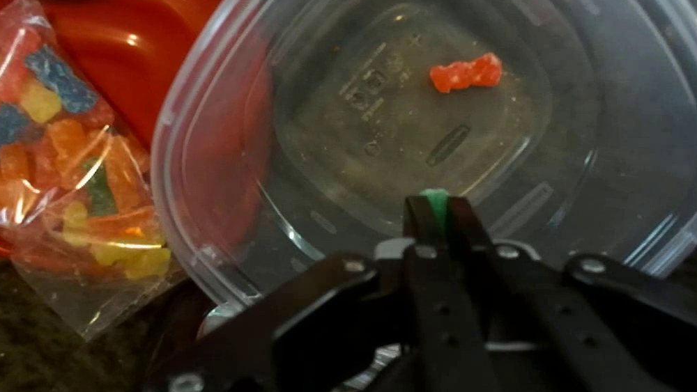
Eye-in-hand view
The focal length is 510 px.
the depth at the point at [17, 192] in millimeters? Tell me briefly.

Depth: 203 mm.

How far off is the green gummy located at [435, 197] from the point at [182, 362] in millimeters? Tell me briefly.

About 103 mm, straight-line.

Depth estimate for the point at [527, 79], please. Report lengths in millimeters. Tell me briefly.

Looks like 223 mm.

Give the depth of the point at [453, 17] relative to the camera. Report lengths in millimeters. Tell me briefly.

Depth: 214 mm.

Camera distance of the green gummy located at [435, 197] in millimeters? Tell me briefly.

170 mm from the camera.

